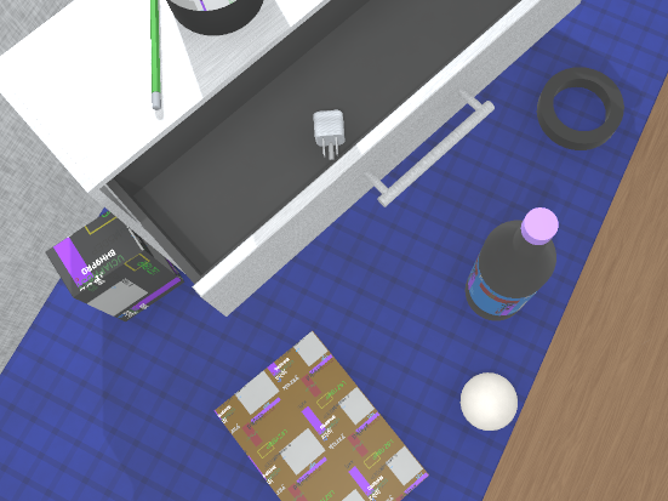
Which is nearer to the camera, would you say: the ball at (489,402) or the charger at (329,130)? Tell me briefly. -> Going with the charger.
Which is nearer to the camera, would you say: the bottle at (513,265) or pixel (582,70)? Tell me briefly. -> Going with the bottle at (513,265).
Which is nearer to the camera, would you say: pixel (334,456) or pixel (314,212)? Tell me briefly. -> Going with pixel (314,212).
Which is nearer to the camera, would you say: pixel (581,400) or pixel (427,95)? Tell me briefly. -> Going with pixel (427,95).
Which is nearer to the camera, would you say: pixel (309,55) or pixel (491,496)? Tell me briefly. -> Going with pixel (309,55).
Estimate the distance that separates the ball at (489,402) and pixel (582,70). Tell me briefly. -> Best guess: 46.3cm.
